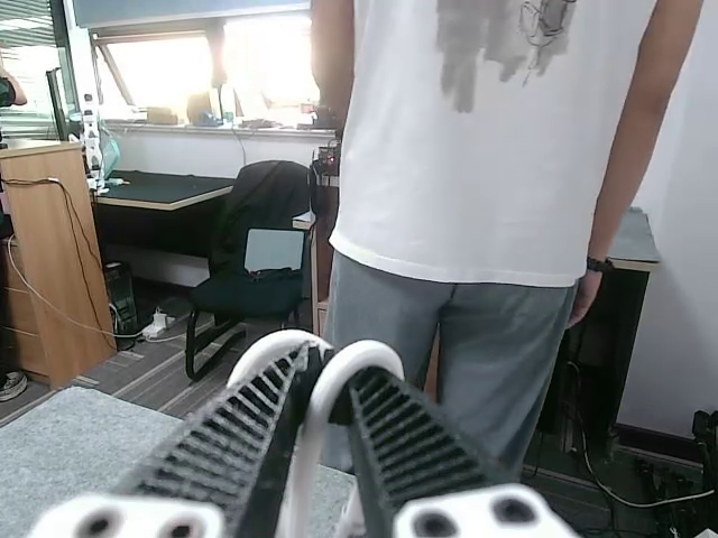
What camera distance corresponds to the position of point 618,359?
1.369 meters

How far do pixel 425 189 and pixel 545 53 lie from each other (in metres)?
0.185

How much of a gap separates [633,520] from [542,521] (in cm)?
141.2

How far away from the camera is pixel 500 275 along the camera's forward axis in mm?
629

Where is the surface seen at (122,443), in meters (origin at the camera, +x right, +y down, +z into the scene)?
(-0.278, 0.217, 0.616)

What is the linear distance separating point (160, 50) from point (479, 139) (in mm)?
2316

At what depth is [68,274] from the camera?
1.802 metres

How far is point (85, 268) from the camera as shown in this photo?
1861 mm

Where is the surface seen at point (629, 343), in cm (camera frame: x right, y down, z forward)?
(72.5, 21.0, 133.6)

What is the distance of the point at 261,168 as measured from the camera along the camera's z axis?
179.9 centimetres

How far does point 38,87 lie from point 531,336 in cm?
267.7

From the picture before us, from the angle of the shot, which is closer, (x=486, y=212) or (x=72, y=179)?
(x=486, y=212)

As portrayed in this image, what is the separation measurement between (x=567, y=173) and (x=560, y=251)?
9.9cm

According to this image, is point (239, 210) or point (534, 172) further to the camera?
point (239, 210)

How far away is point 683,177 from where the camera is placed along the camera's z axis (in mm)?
1304

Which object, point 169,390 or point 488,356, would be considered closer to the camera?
point 488,356

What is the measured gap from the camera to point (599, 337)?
55.49 inches

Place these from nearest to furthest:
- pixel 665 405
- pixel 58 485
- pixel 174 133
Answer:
pixel 58 485 < pixel 665 405 < pixel 174 133

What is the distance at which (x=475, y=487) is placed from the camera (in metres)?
0.083

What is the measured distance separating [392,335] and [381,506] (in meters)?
0.627

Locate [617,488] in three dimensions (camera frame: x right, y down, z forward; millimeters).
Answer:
(667, 568, 1284)

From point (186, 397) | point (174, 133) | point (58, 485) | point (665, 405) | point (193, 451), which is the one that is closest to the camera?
point (193, 451)

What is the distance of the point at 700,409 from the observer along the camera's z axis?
1.344 meters
